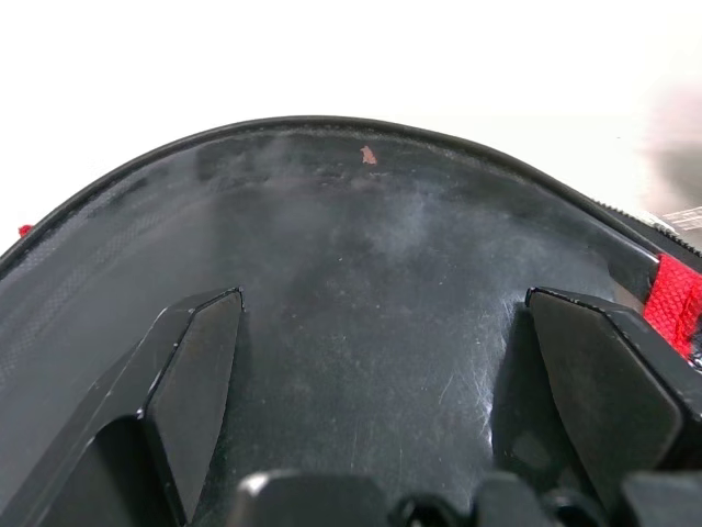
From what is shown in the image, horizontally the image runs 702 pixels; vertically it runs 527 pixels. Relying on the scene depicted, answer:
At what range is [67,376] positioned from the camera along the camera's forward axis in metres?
0.107

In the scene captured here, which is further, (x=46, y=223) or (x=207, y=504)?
(x=46, y=223)

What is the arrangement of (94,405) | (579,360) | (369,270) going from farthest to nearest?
(369,270) > (579,360) > (94,405)

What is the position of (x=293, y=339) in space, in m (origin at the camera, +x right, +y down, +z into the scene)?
(-0.014, 0.018, 0.104)

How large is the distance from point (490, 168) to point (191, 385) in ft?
0.339

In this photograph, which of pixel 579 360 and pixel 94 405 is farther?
pixel 579 360

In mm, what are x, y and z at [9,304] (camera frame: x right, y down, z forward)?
(-92, 11, 114)

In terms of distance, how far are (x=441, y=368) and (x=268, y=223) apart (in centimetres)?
6.4

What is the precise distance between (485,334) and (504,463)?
0.092 feet

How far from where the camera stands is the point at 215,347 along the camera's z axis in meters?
0.086

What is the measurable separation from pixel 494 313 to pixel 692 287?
0.045 m

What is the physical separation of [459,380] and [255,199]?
0.264ft

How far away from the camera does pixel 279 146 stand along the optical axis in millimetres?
140

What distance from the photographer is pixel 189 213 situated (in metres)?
0.132

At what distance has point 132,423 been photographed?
0.185ft

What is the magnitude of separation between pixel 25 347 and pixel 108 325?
21 millimetres

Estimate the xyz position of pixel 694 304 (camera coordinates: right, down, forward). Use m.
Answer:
(0.078, 0.009, 0.097)

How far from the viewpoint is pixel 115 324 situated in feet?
0.370

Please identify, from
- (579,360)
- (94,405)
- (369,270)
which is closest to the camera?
(94,405)

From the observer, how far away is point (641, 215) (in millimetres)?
135

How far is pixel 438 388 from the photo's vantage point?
0.095 meters

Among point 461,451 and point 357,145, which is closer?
point 461,451

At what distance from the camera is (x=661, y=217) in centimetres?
13.3
